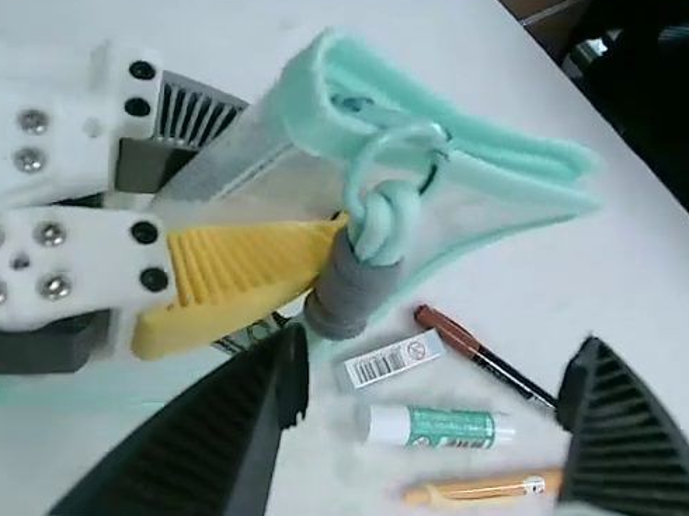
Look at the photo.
Q: Estimate depth: the point at column 190, row 246. No need to be exact.
A: ~15 centimetres
Q: Does the point at column 448, row 37 lie farther from the camera than the point at column 97, row 328?
A: yes
Q: Checking: how far is the point at column 452, row 164 from my camera right now? No need to be exact.
A: ~13 centimetres
Q: How far does the point at column 587, row 433 lie from the point of view of this shot? No need to be exact.
A: ~10 centimetres
Q: If I'm looking through this camera, how far away is the point at column 574, row 267? No need to be exact.
A: ~43 centimetres
Q: distance the point at column 209, row 306 and the point at column 574, row 267
No need to be exact.
A: ~34 centimetres
